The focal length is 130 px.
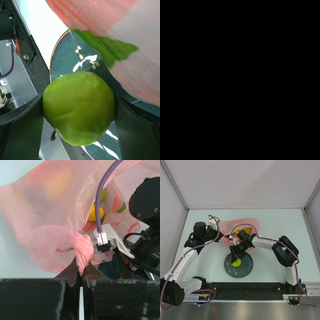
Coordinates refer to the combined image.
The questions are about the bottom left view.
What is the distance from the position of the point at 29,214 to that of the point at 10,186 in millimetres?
88

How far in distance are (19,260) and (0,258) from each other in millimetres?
47

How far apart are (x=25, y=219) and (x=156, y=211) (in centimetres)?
29.7

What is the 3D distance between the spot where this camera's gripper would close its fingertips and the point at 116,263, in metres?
0.219

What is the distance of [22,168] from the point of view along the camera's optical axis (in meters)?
0.390

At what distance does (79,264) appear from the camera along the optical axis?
10.6 centimetres

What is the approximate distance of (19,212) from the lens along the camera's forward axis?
0.337 metres

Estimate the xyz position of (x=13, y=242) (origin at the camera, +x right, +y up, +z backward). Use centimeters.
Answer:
(-16.9, -0.6, -33.8)

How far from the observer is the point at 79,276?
0.091 metres

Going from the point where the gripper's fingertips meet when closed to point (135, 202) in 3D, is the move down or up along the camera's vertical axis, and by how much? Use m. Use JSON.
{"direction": "up", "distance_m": 0.069}

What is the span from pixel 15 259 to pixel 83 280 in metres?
0.295

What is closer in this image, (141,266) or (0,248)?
(141,266)

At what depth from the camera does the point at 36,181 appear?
0.362 meters

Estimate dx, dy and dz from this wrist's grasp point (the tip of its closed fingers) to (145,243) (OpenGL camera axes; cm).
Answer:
(10.7, 1.3, -6.4)

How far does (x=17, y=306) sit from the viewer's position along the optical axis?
0.032 metres

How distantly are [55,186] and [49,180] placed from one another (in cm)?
2.5

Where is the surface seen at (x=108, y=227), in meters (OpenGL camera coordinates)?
(0.048, 0.021, -0.217)

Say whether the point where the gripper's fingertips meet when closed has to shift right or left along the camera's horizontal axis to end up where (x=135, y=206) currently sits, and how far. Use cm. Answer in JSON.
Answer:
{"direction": "right", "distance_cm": 7.1}

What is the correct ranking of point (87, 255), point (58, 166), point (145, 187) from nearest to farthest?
point (87, 255) → point (145, 187) → point (58, 166)

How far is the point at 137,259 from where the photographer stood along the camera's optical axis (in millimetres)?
205

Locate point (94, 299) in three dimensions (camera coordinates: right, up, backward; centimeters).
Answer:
(0.4, -1.5, -3.3)

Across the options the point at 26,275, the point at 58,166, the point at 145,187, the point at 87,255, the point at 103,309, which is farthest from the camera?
the point at 58,166

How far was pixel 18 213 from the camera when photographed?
336mm

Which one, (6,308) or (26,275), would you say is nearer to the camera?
(6,308)

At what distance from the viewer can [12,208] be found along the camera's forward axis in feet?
1.095

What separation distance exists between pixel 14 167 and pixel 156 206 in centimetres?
40.8

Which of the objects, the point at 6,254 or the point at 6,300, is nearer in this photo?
the point at 6,300
